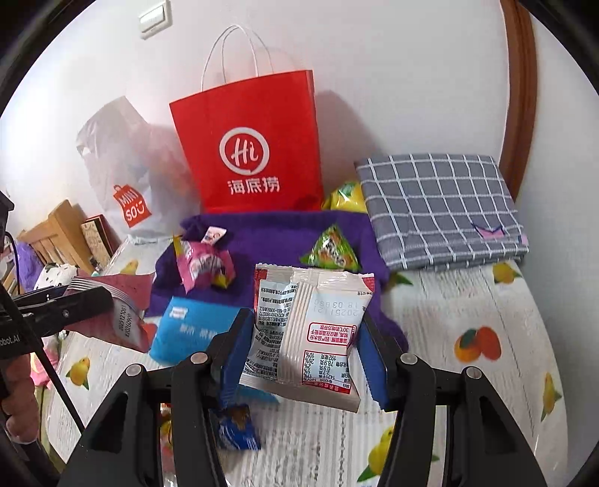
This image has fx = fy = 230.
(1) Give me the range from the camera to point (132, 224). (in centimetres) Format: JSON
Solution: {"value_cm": 39.6}
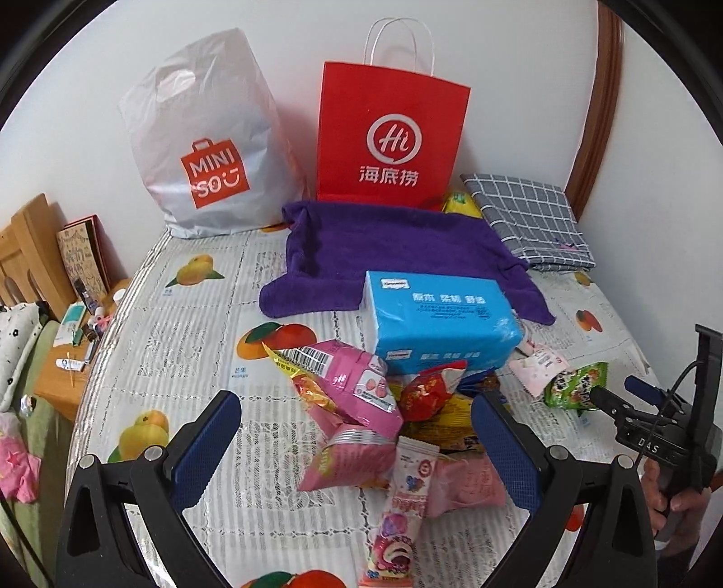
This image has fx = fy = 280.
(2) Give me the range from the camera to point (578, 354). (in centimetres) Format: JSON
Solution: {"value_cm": 30.3}
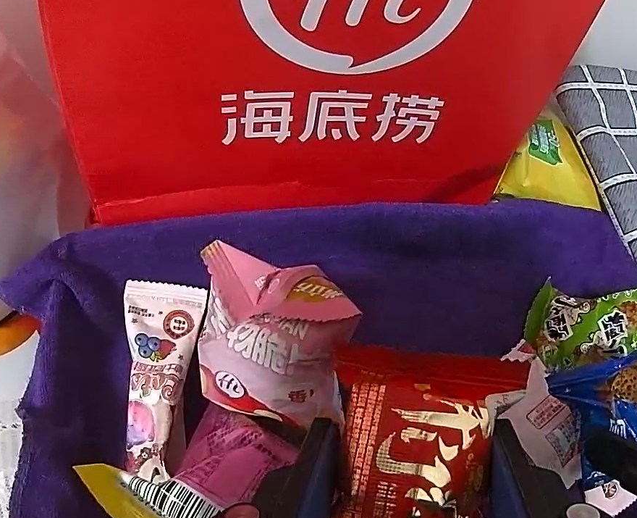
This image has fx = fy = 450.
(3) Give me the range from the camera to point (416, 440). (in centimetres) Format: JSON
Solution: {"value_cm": 9.9}
